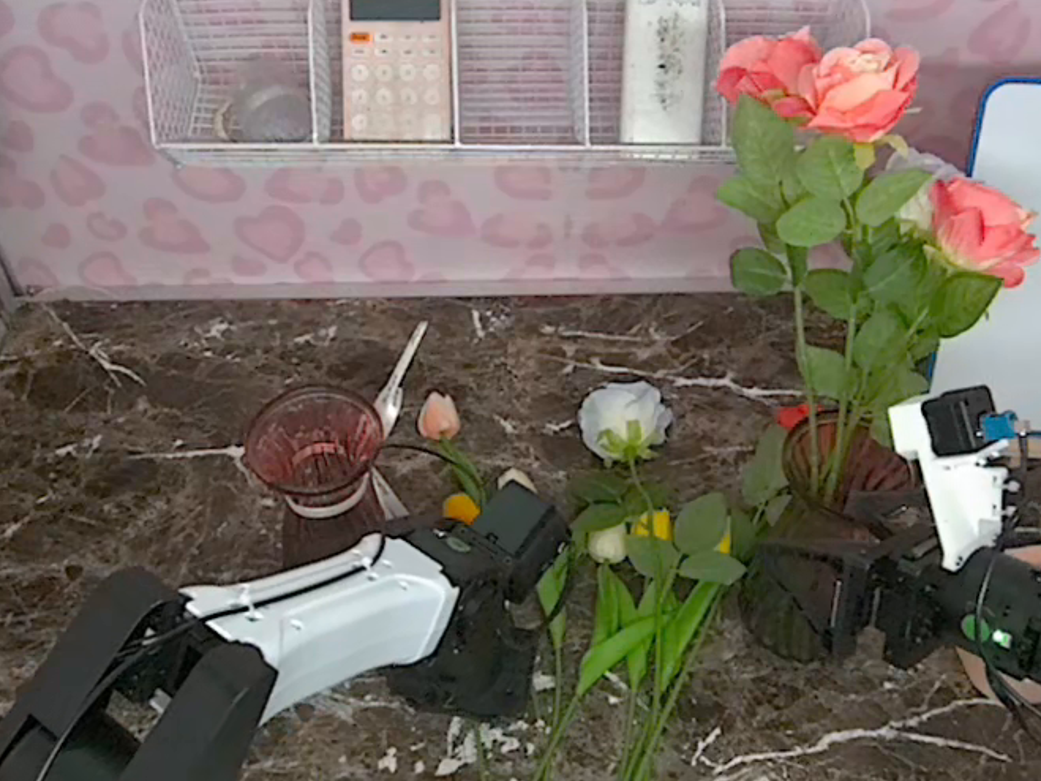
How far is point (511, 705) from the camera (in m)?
0.842
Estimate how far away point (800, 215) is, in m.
0.755
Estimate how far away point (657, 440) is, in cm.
108.5
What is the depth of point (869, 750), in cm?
92.1
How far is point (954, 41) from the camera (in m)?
1.060
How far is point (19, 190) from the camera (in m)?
1.179
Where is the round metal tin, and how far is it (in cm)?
(267, 114), 95.0 cm
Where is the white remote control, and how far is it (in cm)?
(665, 35), 93.8 cm
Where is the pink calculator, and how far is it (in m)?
(395, 41), 0.954 m
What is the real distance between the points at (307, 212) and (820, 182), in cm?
61.2
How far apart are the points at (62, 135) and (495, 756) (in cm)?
70.2
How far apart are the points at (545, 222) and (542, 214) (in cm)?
1.0
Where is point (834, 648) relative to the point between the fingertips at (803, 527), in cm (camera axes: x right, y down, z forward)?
-0.5, 5.5, -8.6
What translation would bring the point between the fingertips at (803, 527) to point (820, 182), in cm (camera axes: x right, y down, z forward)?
1.6, -21.4, 2.1
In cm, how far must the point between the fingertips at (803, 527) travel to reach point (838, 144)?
23.3
